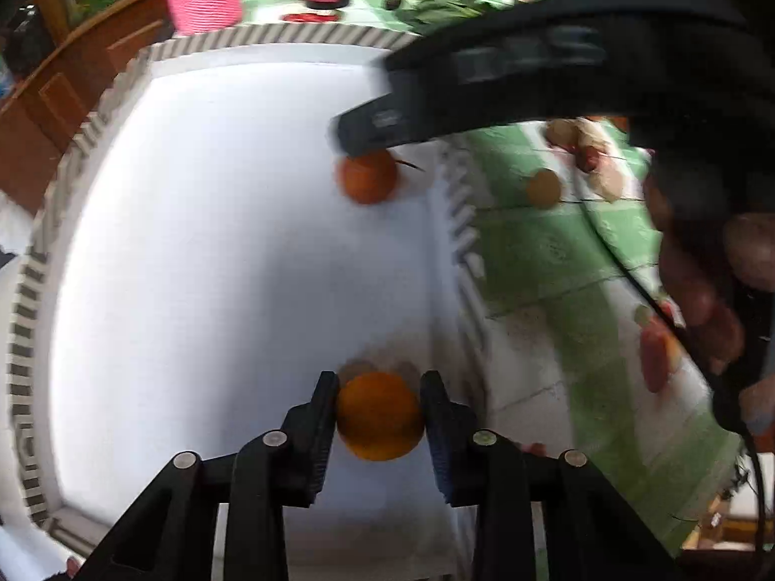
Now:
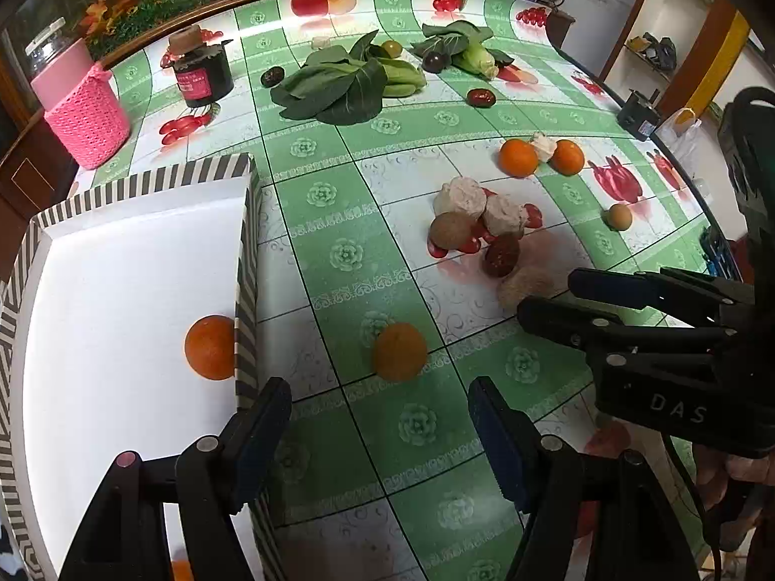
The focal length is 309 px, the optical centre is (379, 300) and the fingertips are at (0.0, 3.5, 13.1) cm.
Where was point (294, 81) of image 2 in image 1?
[421, 9]
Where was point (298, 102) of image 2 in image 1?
[422, 25]
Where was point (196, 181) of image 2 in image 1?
[347, 41]
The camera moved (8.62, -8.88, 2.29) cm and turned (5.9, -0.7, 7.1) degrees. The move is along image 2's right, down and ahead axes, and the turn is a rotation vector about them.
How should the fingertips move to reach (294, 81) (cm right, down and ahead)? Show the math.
Match in image 1: (421, 9)
Lens distortion: too large to triangulate
Depth ≈ 21.4 cm
Right of the camera ≈ -7.5 cm
Down from the camera ≈ -19.2 cm
Offset = (right, down, depth) − fingertips = (-7.5, -19.2, 21.4) − (0.0, 3.5, 13.1) = (-7.5, -22.7, 8.3) cm
Between the fingers? no
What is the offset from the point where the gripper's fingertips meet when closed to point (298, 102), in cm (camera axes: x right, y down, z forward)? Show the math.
Match in image 1: (422, 25)
Lens distortion: too large to triangulate
Depth ≈ 21.8 cm
Right of the camera ≈ -6.9 cm
Down from the camera ≈ -16.9 cm
Offset = (right, down, depth) − fingertips = (-6.9, -16.9, 21.8) − (0.0, 3.5, 13.1) = (-6.9, -20.4, 8.7) cm
Between the fingers? no
